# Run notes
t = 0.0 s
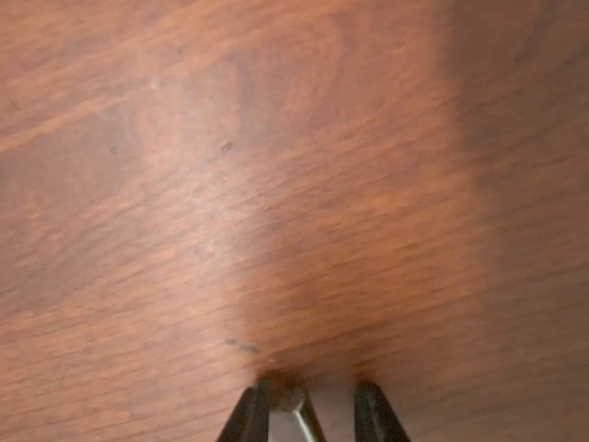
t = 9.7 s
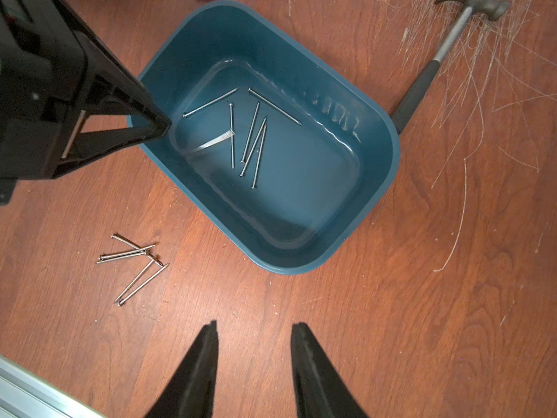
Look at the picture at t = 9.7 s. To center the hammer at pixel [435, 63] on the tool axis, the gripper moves 18.0 centimeters to the right and 10.3 centimeters up.
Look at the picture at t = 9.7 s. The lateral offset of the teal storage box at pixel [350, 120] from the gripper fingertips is 8.4 centimeters to the right.
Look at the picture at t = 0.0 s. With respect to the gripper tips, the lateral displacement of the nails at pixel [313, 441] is 0.2 centimeters to the left.
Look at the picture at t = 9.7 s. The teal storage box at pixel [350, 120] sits 22.5 centimeters from the camera.
